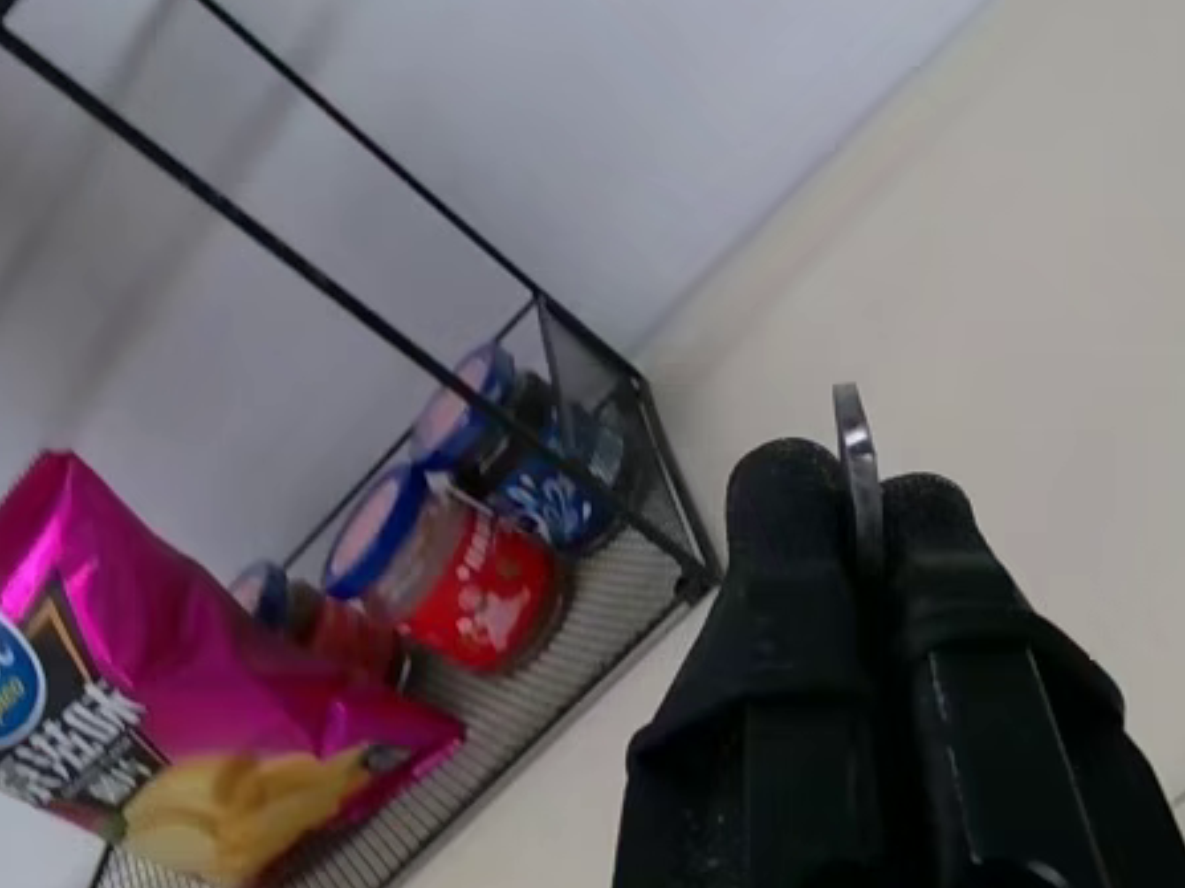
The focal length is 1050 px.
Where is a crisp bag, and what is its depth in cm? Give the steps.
Position in the image: (94, 679)
Edges: (85, 825), (238, 606)
Apparent size = sqrt((238 - 85)^2 + (825 - 606)^2) = 267 px
True size: about 10.1 cm
Depth = focal length * true size / apparent size = 1050 * 10.1 / 267 = 39.7 cm
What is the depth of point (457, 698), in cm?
46.9
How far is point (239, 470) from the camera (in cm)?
56.6
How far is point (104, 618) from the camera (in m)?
0.374
